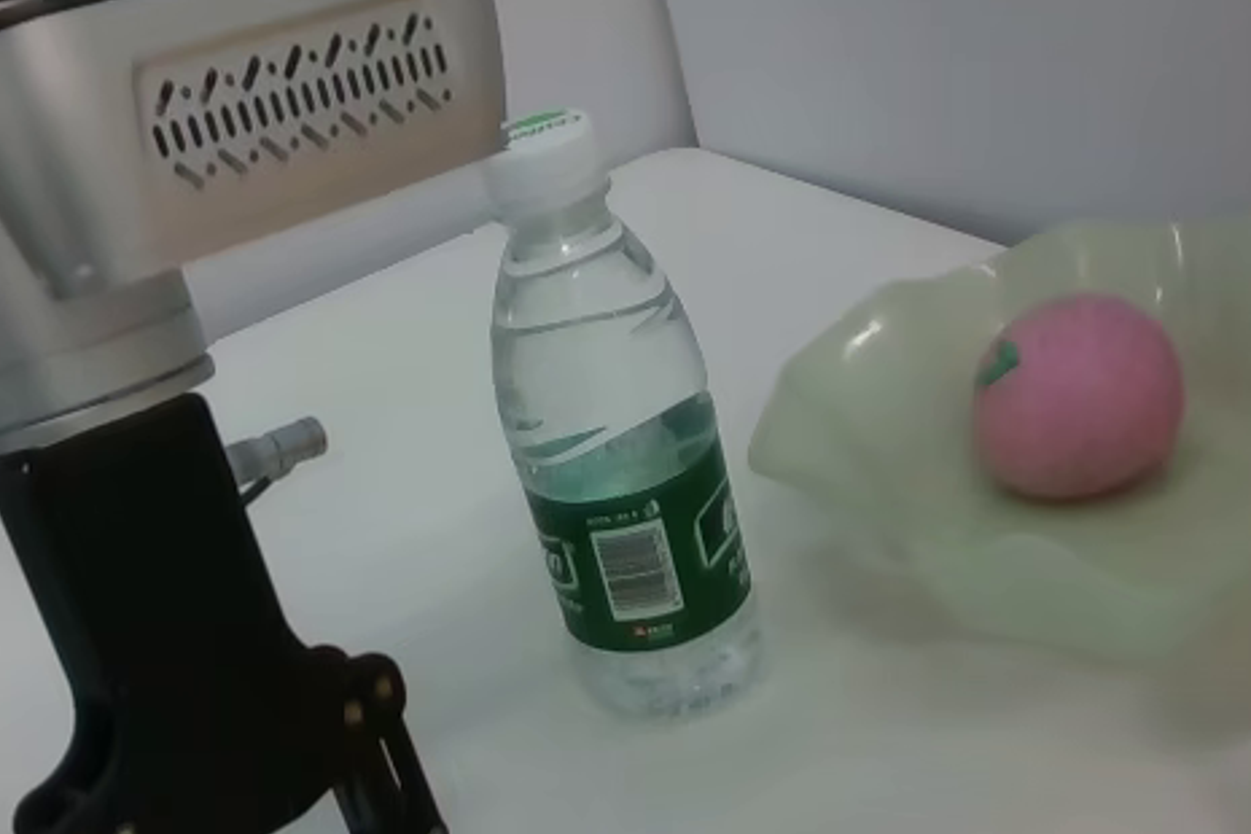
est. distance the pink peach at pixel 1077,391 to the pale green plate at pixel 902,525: 6.8cm
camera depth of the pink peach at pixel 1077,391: 50.3cm
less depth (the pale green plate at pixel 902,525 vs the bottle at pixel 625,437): the bottle
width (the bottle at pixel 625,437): 5.9cm
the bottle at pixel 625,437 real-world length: 17.9cm
